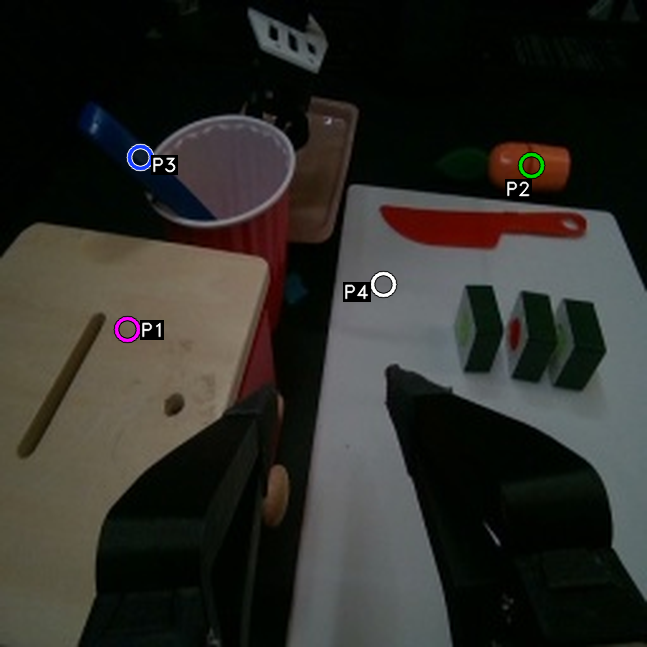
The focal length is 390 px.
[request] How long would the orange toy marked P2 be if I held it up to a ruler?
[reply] Along its longest axis, the orange toy marked P2 measures 3.0 in.
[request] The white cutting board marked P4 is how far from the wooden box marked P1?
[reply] The actual distance between the wooden box marked P1 and the white cutting board marked P4 is close to 8.1 in.
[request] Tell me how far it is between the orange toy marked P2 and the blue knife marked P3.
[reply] The 3D distance between the orange toy marked P2 and the blue knife marked P3 comes to 13.6 in.
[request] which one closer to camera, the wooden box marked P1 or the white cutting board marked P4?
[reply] In this photo, of the wooden box marked P1 and the white cutting board marked P4, the one closer to the camera is the wooden box.
